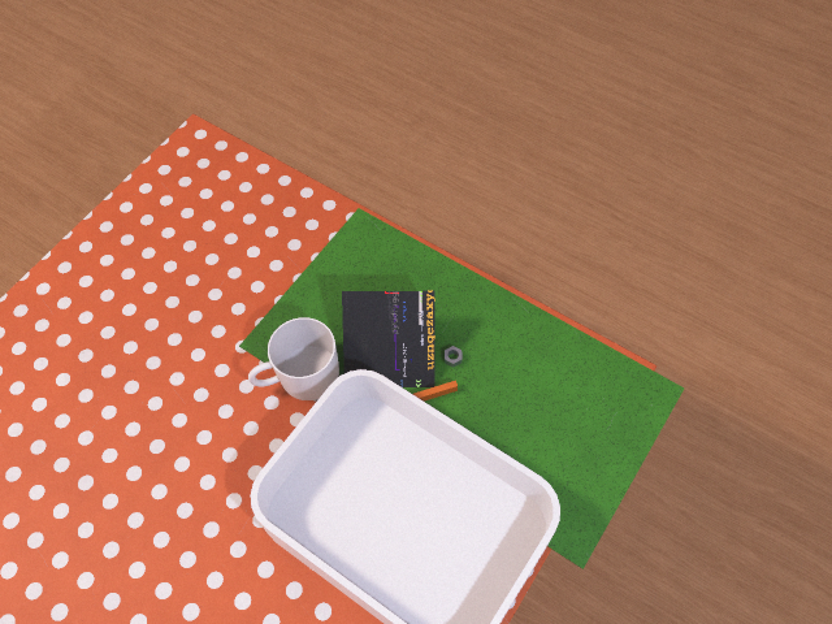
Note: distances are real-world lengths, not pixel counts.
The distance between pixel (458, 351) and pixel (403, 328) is 9.3 centimeters.
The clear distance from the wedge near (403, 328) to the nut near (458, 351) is 1.5 centimeters.
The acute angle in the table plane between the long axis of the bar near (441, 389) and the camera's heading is 74°.
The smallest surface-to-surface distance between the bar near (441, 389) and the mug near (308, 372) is 10.1 centimeters.
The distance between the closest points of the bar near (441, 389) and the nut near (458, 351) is 2.9 centimeters.
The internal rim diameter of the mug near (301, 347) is 9.0 centimeters.
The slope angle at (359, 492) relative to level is 0°.
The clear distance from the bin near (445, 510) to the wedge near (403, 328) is 1.1 centimeters.
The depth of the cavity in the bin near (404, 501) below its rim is 7.8 centimeters.
